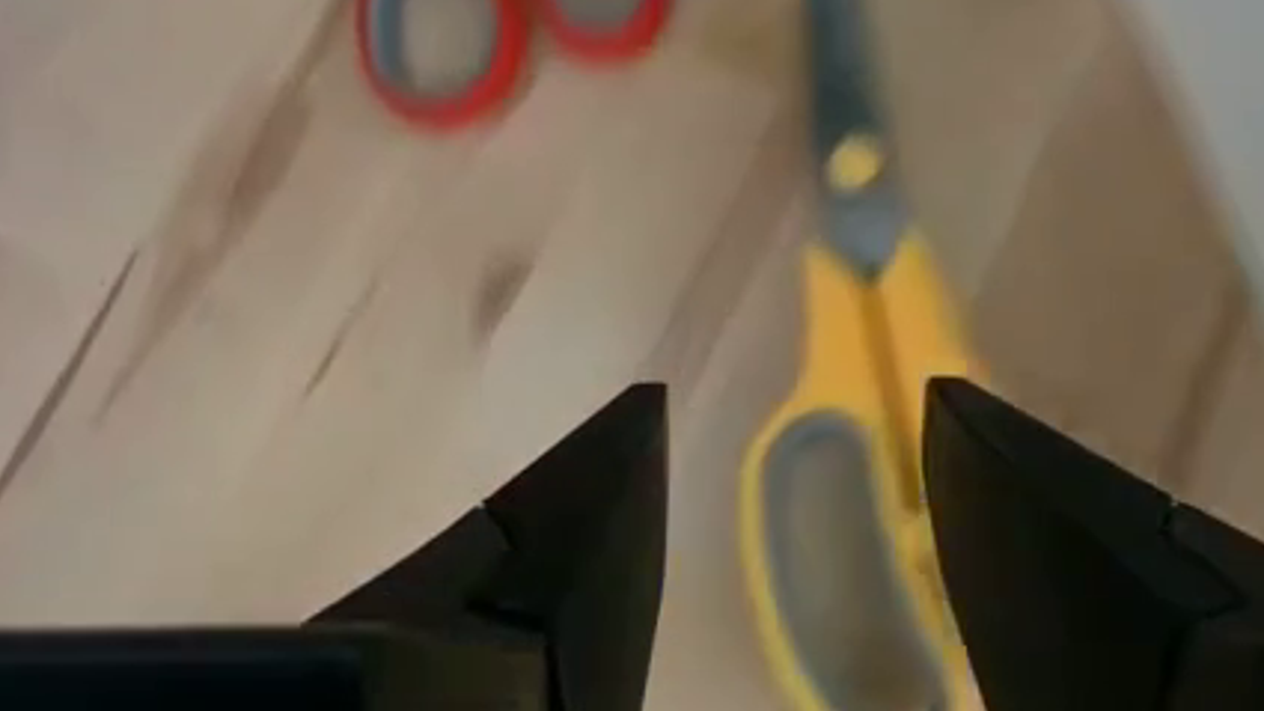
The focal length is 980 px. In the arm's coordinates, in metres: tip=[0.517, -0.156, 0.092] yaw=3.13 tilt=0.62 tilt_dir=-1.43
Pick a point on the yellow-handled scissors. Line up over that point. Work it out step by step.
Yellow-handled scissors: pixel (843, 522)
Spot straight below the gripper: (826, 479)
Offset right in the picture: about 0.003 m
Offset up in the picture: about -0.009 m
Picture right, in the arm's axes = (cos(yaw), sin(yaw)) = (cos(3.13), sin(3.13)) = (-1.000, 0.012)
Picture up, in the arm's axes = (-sin(yaw), cos(yaw)) = (-0.012, -1.000)
Move = offset right * picture right + offset up * picture up = 0.003 * (-1.000, 0.012) + (-0.009) * (-0.012, -1.000) = (-0.003, 0.009) m
Goal = tip + move = (0.517, -0.156) + (-0.003, 0.009) = (0.514, -0.147) m
Distance to move = sqrt((-0.003)^2 + 0.009^2) = 0.009 m
Lined up before moving (within 0.02 m)? 0.009 < 0.02, so yes
